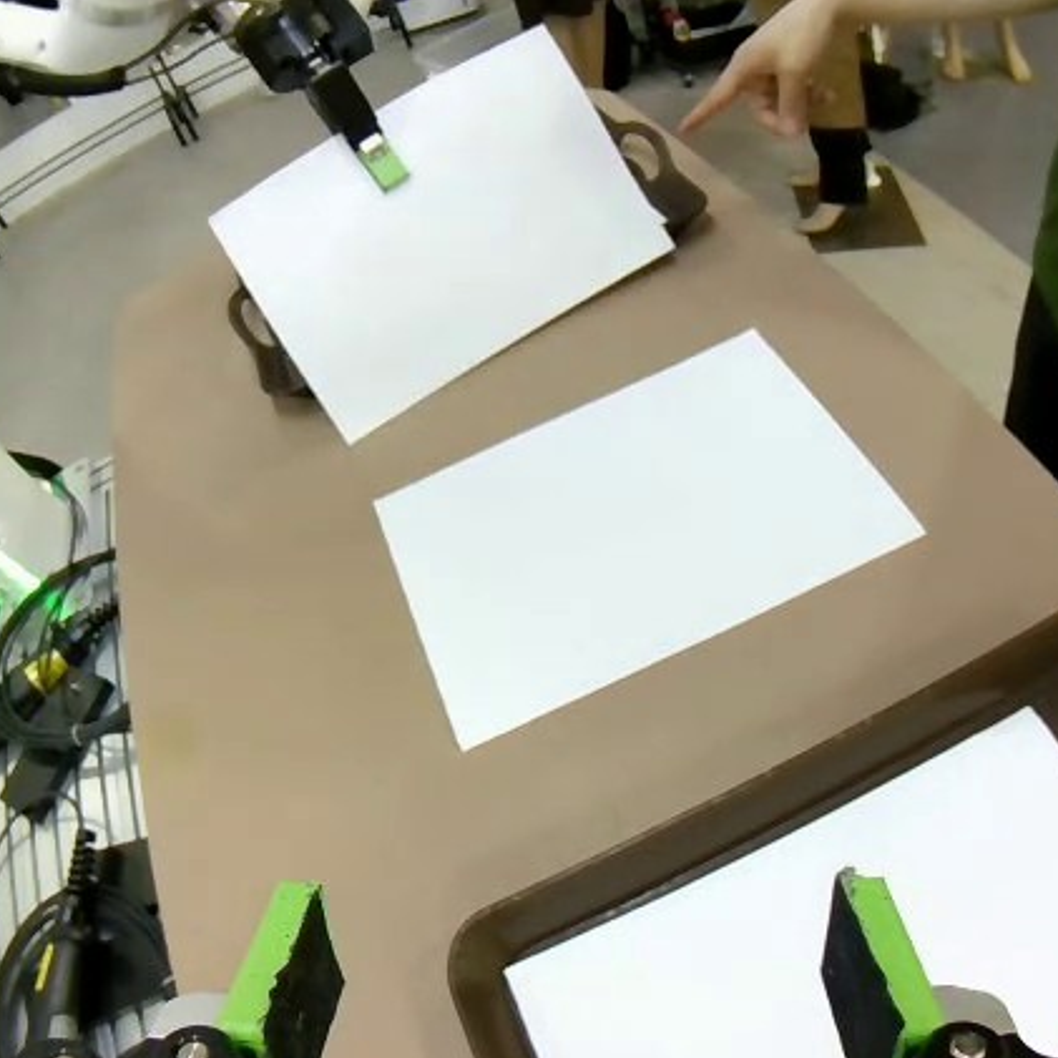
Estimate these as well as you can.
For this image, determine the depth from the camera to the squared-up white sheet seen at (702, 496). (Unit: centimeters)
54.3
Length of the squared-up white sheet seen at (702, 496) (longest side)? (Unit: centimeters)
29.3
